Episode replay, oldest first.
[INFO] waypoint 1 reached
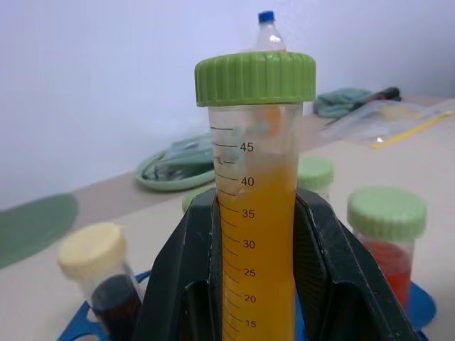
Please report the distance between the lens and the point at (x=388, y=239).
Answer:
about 12.7 centimetres
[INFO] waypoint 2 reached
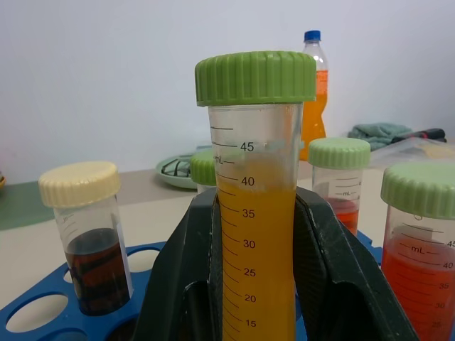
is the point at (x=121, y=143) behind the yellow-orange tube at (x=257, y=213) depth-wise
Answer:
yep
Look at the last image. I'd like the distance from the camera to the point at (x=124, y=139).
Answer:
about 55.1 centimetres
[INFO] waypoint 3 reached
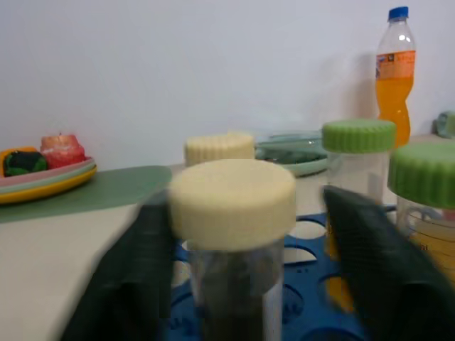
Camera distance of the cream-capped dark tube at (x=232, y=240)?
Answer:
about 7.2 centimetres
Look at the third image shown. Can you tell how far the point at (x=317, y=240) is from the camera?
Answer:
about 17.2 centimetres
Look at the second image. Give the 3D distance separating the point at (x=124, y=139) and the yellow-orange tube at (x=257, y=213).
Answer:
about 52.1 centimetres
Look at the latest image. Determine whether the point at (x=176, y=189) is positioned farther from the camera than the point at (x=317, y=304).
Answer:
nope
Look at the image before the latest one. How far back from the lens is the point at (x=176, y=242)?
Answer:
about 7.0 centimetres
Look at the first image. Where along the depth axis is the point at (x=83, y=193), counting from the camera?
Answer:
about 52.7 centimetres
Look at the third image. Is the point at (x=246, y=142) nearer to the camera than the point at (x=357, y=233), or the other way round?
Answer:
the point at (x=357, y=233)
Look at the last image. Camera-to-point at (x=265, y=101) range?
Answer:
about 57.4 centimetres
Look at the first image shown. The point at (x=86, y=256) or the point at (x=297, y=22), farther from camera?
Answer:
the point at (x=297, y=22)
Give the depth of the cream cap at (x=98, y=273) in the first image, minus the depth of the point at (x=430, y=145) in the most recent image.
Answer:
5.6 centimetres
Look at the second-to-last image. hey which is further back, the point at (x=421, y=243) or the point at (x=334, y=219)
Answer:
the point at (x=421, y=243)
